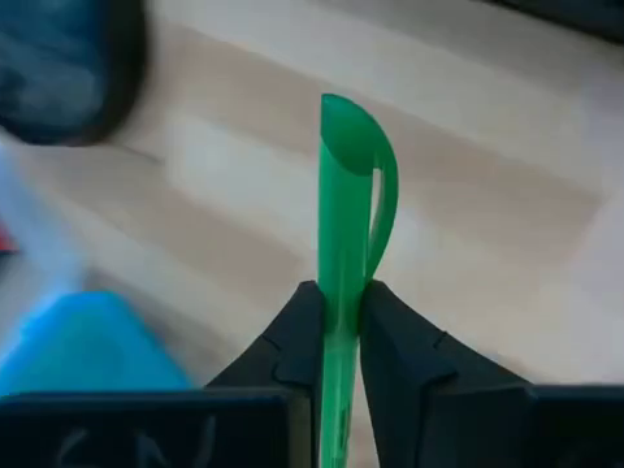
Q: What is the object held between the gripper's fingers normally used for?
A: It looks like a pen, which is normally used for writing or drawing.
Q: Which is further off, the green pen @ 346,207 or pixel 475,115?
A: Between pixel 475,115 and the green pen @ 346,207, the one that lies farther from the camera is pixel 475,115.
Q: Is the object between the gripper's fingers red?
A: No, it is green.
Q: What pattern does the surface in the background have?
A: Light and darker beige bands
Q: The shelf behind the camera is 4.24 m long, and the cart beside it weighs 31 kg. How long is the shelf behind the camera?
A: 4.24 m
